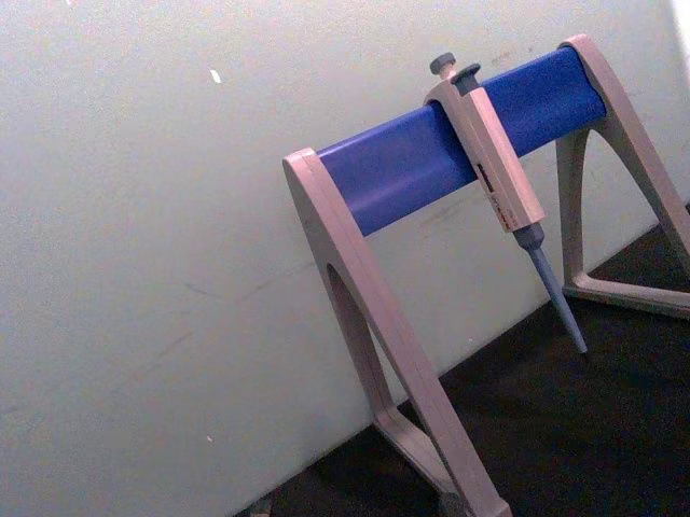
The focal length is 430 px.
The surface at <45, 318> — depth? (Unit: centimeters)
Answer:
33.5 centimetres.
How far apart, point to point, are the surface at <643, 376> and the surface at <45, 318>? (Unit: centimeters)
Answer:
43.3 centimetres.
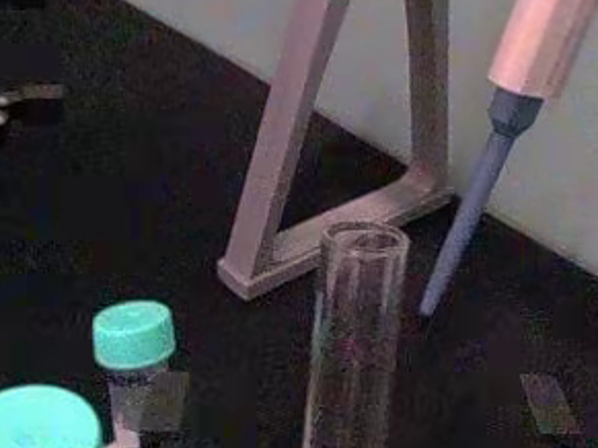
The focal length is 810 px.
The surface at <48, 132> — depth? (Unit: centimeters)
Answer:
55.1 centimetres.
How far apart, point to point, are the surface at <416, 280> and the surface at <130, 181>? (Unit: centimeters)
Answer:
18.8 centimetres.
